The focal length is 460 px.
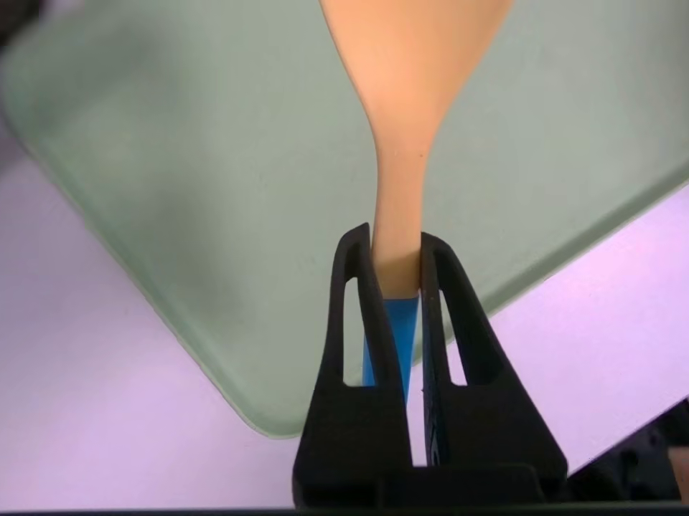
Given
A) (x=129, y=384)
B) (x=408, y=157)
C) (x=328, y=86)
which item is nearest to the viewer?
(x=408, y=157)

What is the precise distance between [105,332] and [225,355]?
7.0 centimetres

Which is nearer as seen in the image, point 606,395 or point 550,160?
point 550,160

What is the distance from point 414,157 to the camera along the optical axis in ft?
0.421

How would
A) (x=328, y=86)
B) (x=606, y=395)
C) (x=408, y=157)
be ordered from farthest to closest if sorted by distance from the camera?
(x=606, y=395) > (x=328, y=86) > (x=408, y=157)

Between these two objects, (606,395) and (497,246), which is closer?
(497,246)

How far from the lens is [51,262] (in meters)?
0.267

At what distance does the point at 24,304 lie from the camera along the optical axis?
0.886ft

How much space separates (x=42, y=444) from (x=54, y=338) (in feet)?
0.225

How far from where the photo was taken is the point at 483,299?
0.287 meters

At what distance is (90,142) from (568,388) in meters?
0.331

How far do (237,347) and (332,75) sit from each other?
6.64 inches

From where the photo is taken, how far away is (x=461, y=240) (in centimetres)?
28.0

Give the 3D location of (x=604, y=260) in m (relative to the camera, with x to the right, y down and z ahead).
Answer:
(0.168, 0.002, 0.291)

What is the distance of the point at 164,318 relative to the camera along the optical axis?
10.86 inches

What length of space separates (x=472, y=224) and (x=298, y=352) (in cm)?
13.2

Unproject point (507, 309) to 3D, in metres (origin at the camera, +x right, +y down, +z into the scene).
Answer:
(0.104, 0.033, 0.292)

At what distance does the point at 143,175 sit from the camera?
26.2cm

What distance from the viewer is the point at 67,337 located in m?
0.275

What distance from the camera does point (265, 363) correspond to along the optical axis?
0.284 meters

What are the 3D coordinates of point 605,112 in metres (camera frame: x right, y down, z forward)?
(0.159, -0.088, 0.275)

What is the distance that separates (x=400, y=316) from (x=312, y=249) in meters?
0.145
